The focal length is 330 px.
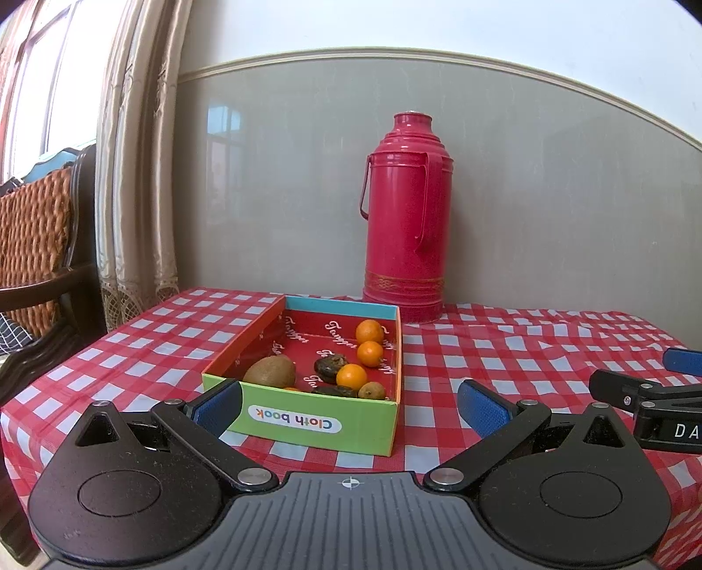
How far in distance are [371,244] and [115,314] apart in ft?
1.99

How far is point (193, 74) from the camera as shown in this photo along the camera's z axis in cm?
60.9

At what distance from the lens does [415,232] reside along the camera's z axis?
508 mm

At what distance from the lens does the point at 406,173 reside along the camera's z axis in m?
0.48

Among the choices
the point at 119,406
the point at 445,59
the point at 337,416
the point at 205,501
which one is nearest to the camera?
the point at 205,501

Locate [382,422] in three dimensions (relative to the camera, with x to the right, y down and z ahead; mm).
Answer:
(24, 92, 241)

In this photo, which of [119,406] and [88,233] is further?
[88,233]

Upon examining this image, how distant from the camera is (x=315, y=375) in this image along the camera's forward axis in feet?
1.24

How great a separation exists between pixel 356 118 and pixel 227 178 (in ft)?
1.06

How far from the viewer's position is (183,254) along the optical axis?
74.4cm

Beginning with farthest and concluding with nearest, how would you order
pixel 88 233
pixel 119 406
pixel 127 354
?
pixel 88 233, pixel 127 354, pixel 119 406

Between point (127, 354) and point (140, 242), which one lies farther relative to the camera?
point (140, 242)

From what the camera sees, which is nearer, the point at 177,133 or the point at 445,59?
the point at 445,59

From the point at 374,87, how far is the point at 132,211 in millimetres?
591

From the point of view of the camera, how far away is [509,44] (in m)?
0.51

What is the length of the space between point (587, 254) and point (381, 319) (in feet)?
1.82

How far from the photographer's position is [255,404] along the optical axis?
9.92 inches

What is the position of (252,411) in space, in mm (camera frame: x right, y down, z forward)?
(-82, 90, 255)

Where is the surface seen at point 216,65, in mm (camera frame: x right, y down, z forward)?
(-332, -585, 599)

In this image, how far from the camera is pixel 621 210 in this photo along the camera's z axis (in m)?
0.57

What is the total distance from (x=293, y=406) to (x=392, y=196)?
379mm

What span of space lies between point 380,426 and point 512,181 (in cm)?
60.3

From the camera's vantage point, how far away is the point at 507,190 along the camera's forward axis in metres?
0.61
